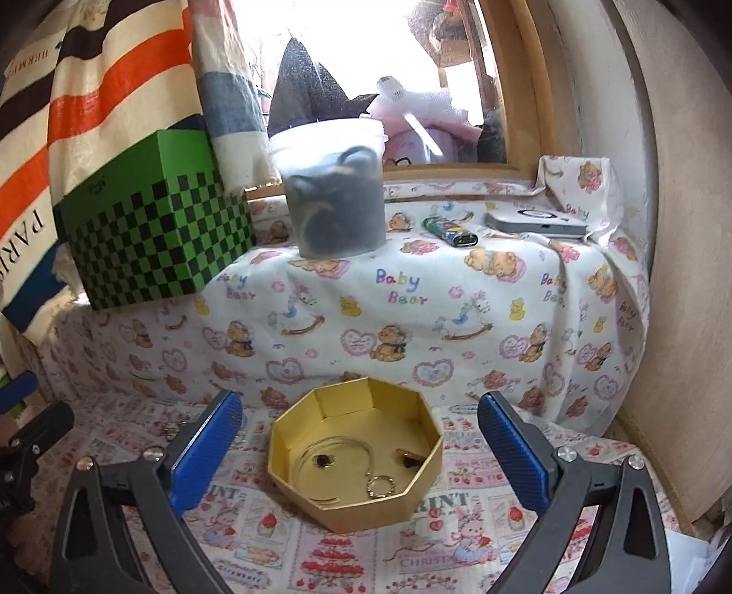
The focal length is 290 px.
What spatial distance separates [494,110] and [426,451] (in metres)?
0.475

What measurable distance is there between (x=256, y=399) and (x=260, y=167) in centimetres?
22.7

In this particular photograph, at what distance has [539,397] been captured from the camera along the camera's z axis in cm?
24.5

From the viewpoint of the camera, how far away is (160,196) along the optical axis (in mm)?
160

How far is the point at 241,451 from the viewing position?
21.4 centimetres

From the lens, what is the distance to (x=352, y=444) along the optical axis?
216mm

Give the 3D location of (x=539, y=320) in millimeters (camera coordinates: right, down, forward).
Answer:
(147, 18, 211)

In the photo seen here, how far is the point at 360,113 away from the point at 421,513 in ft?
1.606

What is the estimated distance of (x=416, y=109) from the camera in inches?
12.67

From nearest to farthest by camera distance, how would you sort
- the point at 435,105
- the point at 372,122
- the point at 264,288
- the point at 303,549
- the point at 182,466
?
the point at 182,466, the point at 303,549, the point at 372,122, the point at 264,288, the point at 435,105

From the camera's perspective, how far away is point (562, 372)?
0.205m

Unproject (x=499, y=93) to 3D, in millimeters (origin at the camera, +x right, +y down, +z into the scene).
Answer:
(178, -273, 280)

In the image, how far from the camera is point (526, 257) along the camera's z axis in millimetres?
191

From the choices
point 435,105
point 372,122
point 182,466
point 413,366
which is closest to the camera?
point 182,466

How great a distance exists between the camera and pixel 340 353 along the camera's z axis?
0.236 m

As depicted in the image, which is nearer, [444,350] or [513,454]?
[513,454]

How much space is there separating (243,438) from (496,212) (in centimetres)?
33.1

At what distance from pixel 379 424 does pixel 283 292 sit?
0.139 m

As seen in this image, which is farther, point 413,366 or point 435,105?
point 435,105

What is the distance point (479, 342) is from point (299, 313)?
0.481 ft

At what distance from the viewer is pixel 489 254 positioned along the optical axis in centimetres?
19.5

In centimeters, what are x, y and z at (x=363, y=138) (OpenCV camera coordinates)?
(-0.1, -11.4, 18.4)

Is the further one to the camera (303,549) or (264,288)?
(264,288)
